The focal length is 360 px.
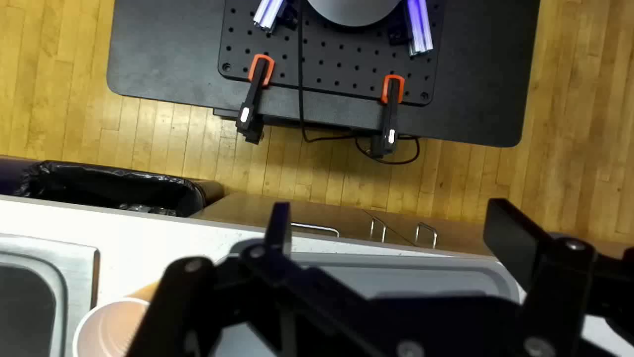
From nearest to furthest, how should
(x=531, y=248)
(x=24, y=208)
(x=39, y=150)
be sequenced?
1. (x=531, y=248)
2. (x=24, y=208)
3. (x=39, y=150)

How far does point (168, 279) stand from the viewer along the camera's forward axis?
0.10 m

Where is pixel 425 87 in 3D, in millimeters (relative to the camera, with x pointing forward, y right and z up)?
(495, 144, 119)

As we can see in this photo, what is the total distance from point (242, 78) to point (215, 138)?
2.920 ft

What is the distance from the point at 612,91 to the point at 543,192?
48.8 centimetres

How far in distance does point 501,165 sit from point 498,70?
3.300 feet

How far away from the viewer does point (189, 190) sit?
2.643 ft

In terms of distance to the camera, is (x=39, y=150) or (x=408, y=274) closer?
(x=408, y=274)

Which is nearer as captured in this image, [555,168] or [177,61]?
[177,61]

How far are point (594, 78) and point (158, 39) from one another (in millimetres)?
1610

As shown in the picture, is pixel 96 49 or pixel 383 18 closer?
pixel 383 18

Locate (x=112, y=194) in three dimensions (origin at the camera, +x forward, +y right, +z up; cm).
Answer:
(79.2, -45.5, -4.3)

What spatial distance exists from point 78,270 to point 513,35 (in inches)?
25.75

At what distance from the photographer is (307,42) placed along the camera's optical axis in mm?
480

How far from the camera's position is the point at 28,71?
1.27 metres

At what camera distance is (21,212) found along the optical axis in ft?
1.45

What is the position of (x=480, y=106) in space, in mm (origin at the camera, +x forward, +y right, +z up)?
(511, 226, 96)

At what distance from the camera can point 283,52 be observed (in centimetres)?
48.1

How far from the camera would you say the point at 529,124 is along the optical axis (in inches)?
55.44

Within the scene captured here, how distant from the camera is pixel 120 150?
1303 millimetres

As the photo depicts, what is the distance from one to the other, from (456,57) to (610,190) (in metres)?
1.37

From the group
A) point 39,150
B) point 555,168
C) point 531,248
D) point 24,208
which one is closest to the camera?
point 531,248

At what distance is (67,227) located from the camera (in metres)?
0.45
